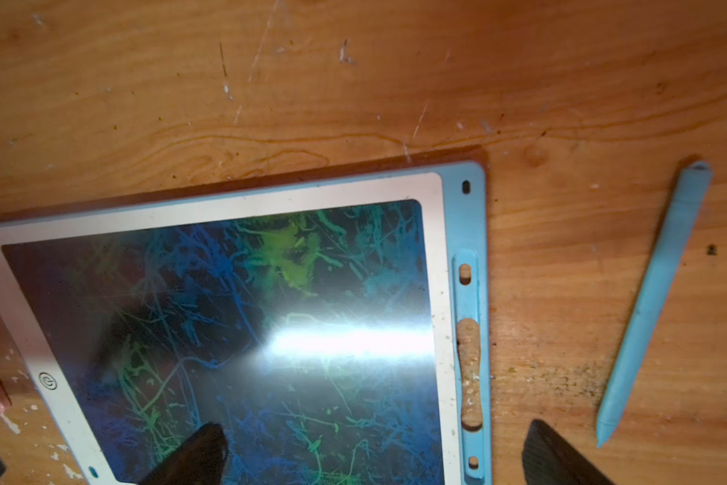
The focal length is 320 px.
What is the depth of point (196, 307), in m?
0.166
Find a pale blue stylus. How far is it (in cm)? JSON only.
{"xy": [695, 176], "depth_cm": 10.9}
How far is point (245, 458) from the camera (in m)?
0.196
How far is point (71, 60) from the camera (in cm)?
14.1
